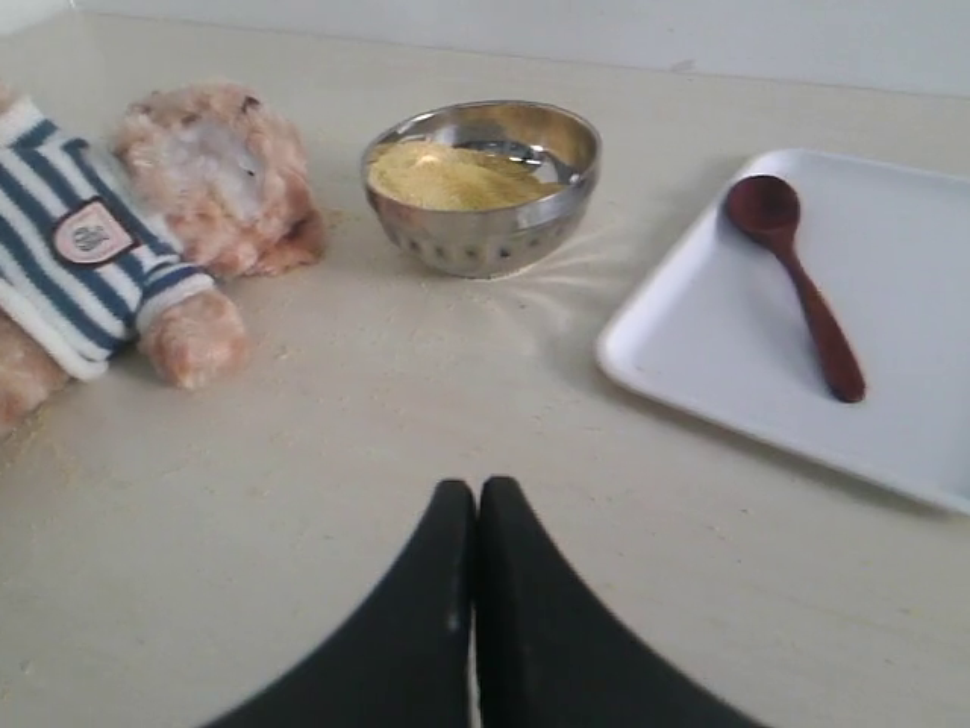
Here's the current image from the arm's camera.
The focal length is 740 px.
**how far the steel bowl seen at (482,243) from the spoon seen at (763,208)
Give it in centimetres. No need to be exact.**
18

